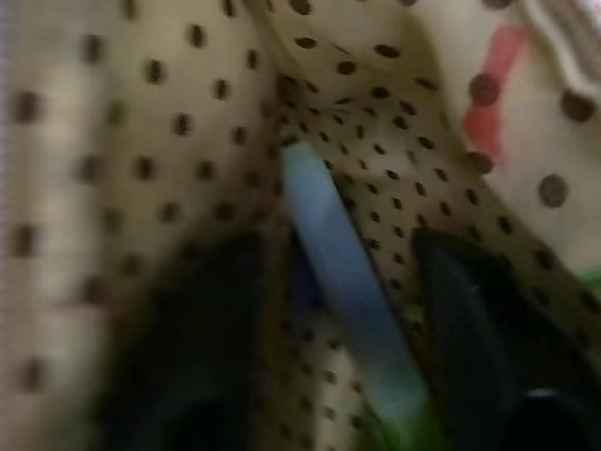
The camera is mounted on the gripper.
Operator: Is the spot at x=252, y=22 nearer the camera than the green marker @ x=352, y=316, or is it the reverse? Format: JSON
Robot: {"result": "spot at x=252, y=22"}
